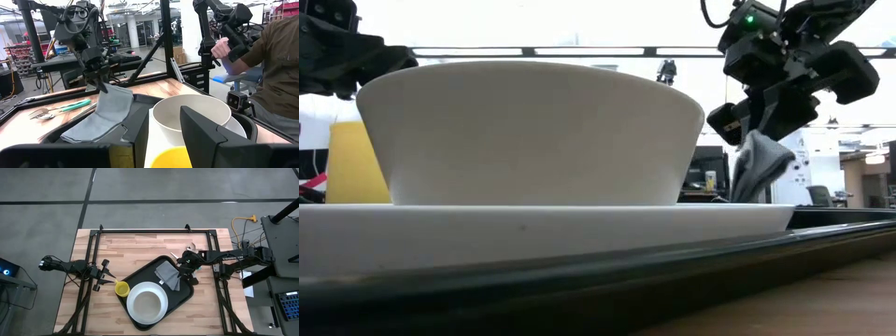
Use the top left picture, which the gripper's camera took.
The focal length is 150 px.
the cup at (173, 159) range from camera:
207 millimetres
end effector centering move for the cup at (173, 159):
20 millimetres to the right, then 110 millimetres down
